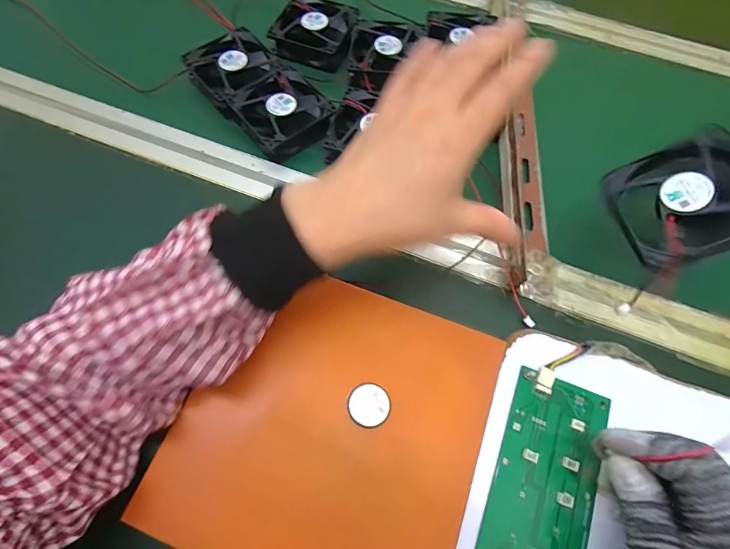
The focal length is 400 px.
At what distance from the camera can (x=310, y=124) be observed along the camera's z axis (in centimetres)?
38.6

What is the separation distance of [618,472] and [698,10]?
68.4cm

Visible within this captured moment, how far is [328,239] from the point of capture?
8.58 inches

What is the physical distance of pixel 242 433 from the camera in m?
0.289

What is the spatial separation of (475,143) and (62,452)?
0.916ft

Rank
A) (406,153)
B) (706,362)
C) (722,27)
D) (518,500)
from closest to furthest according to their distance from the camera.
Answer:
(406,153), (518,500), (706,362), (722,27)

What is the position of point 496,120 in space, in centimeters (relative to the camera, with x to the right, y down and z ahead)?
(7.5, -8.7, 23.0)

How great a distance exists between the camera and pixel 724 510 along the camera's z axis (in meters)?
0.194

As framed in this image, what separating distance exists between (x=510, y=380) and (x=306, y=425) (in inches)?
5.94

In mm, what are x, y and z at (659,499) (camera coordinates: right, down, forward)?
(160, 123, 221)

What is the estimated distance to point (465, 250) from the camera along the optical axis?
35.8 cm

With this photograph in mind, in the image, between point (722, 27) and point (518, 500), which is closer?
point (518, 500)

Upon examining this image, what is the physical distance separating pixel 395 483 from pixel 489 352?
4.46 inches

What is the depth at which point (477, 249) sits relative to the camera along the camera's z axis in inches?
14.19

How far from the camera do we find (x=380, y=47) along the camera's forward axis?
0.426 m

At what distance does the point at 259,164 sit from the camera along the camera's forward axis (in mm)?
393

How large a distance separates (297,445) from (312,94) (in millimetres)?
326

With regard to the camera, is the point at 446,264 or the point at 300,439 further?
the point at 446,264

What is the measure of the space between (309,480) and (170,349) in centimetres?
12.8

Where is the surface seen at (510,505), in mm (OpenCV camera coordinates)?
(95, 151, 265)

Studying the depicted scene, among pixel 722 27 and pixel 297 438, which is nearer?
pixel 297 438

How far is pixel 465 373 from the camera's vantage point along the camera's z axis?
0.966 feet

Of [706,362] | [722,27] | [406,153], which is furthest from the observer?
[722,27]
